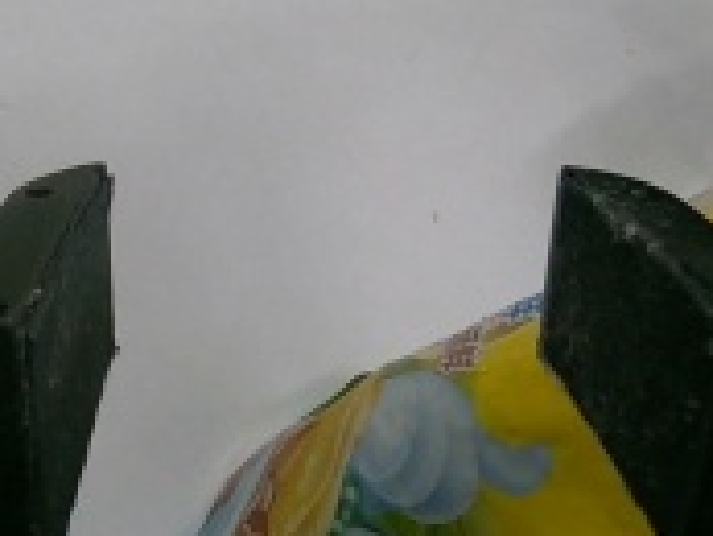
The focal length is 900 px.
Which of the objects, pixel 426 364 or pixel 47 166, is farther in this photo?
pixel 47 166

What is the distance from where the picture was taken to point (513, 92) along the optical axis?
367 millimetres

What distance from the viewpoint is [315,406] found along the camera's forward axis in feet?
0.801

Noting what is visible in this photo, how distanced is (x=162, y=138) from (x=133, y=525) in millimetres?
108

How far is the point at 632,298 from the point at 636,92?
36.1 centimetres

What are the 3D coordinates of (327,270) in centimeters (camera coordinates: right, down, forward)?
(-0.9, 0.0, 26.8)

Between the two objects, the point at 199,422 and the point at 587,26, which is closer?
the point at 199,422

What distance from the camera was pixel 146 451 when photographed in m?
0.209

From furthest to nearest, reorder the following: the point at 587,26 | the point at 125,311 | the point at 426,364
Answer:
1. the point at 587,26
2. the point at 125,311
3. the point at 426,364

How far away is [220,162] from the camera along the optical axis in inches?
10.19

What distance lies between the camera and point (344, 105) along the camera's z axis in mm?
303

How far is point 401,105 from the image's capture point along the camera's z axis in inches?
12.64

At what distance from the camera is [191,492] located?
212 millimetres

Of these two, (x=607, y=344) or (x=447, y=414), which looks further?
(x=447, y=414)

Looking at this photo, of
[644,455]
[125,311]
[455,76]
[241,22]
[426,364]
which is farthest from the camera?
[455,76]

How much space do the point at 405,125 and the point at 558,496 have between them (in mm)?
195

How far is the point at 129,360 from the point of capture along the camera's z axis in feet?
0.706

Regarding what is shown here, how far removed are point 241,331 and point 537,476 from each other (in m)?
0.113

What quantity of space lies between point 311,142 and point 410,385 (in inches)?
5.32

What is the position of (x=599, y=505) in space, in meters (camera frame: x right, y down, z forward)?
(0.035, 0.035, 0.138)

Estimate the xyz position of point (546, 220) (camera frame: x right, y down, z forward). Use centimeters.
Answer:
(6.9, -1.8, 34.4)

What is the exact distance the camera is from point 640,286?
8.8 cm

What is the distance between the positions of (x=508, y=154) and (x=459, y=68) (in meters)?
0.039
